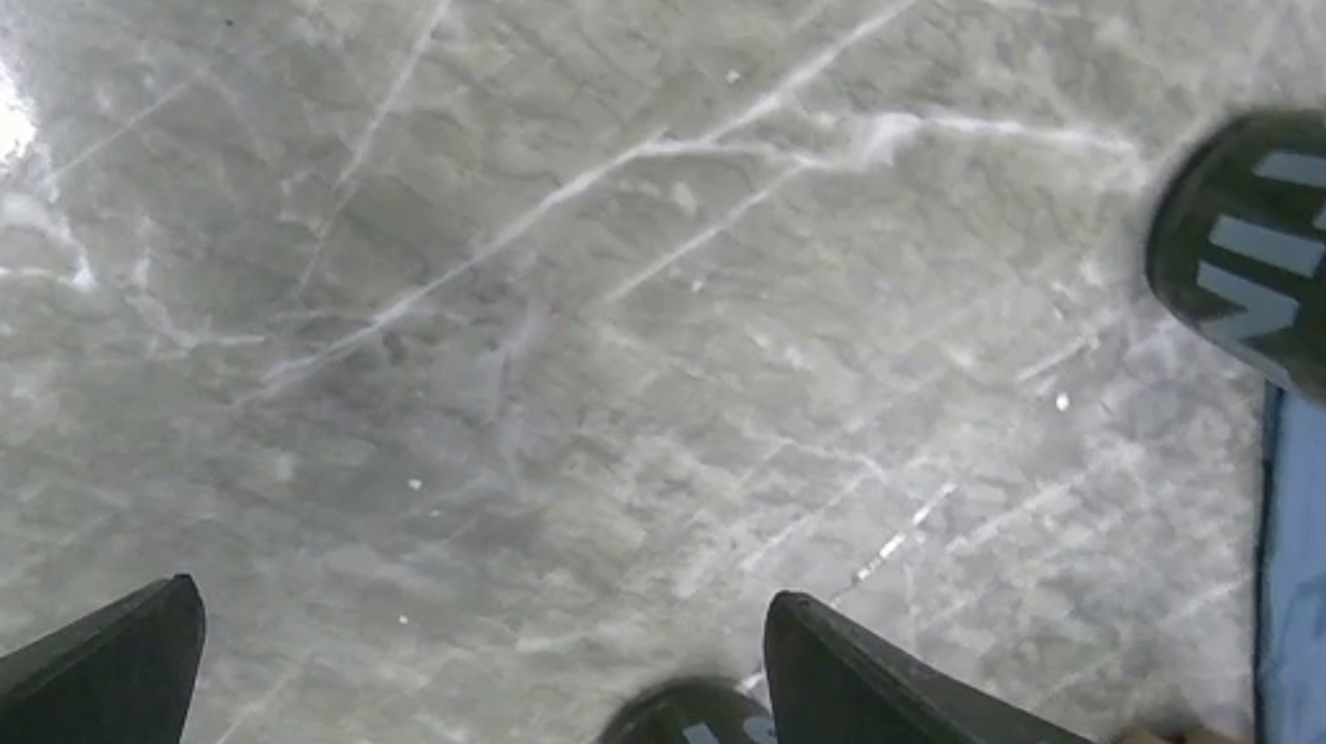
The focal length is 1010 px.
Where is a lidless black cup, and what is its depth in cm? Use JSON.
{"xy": [1245, 250], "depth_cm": 25.9}
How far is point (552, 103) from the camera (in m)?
0.225
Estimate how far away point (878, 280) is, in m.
0.274
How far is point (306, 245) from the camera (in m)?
0.225
